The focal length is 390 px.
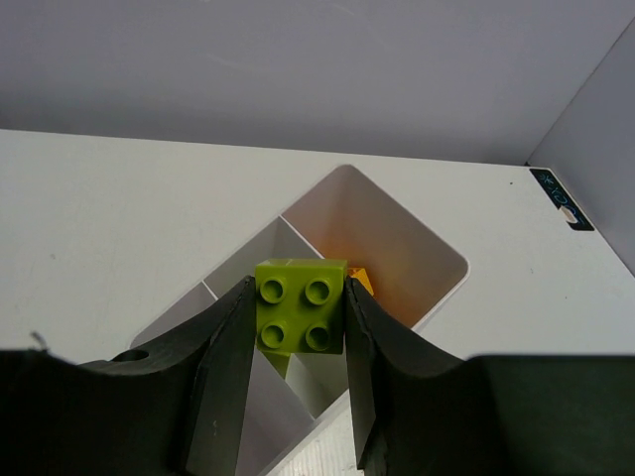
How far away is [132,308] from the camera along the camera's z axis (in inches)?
11.20

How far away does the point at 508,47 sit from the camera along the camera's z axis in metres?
0.431

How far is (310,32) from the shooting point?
38.9 cm

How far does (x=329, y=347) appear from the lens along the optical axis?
0.443 ft

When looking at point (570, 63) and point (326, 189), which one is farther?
point (570, 63)

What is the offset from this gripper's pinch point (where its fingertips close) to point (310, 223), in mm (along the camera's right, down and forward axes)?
(1, -29, 97)

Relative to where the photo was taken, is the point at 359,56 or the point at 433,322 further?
the point at 359,56

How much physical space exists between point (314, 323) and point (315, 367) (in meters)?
0.145

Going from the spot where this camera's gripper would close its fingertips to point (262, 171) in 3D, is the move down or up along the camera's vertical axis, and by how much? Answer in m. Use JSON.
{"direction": "up", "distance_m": 0.094}

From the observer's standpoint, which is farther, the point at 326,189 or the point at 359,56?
the point at 359,56

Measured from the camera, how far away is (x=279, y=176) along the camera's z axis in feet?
1.352

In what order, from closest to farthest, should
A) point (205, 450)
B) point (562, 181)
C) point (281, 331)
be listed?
1. point (205, 450)
2. point (281, 331)
3. point (562, 181)

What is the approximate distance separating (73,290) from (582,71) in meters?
0.590

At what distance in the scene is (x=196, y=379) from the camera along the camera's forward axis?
0.073m

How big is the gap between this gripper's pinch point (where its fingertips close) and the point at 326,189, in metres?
0.097

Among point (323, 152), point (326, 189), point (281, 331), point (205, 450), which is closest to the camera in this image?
point (205, 450)

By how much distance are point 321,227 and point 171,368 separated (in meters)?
0.196

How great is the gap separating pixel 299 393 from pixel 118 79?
1.171 ft

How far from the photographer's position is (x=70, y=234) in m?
0.315

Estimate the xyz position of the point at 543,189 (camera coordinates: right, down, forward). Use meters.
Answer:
(0.289, -0.069, 0.494)

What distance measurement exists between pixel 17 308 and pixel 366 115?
1.289 feet

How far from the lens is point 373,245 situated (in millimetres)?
238

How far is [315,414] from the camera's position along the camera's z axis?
259mm

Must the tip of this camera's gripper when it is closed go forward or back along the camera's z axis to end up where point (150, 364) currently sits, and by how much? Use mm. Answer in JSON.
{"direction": "back", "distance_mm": 80}

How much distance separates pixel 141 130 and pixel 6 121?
0.134 metres

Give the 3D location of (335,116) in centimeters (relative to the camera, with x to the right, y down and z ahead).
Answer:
(2.2, -15.3, 46.6)

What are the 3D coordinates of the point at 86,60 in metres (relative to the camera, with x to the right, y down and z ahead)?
(-0.227, -0.180, 0.378)
